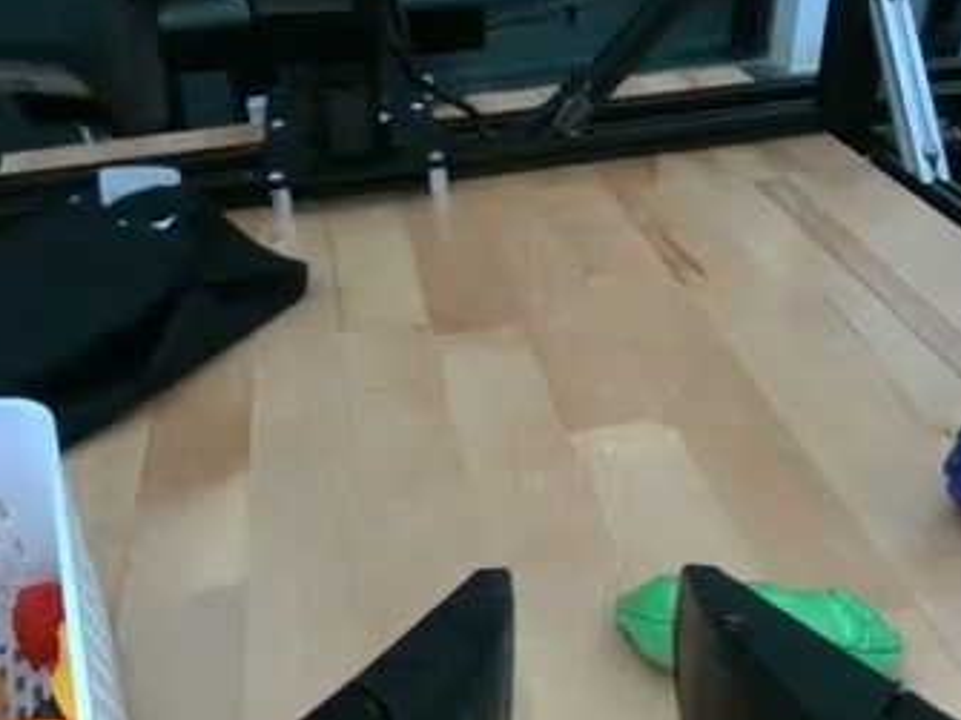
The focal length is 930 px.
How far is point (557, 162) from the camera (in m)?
0.668
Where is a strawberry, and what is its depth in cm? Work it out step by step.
Pixel: (38, 598)
Edge pixels: (38, 586), (38, 666)
Apparent span = 666 - 586 = 80 px
True span: about 2.7 cm
Depth = focal length * true span / apparent span = 930 * 2.7 / 80 = 31.4 cm
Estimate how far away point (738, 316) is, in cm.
49.2
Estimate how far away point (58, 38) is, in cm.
18.7
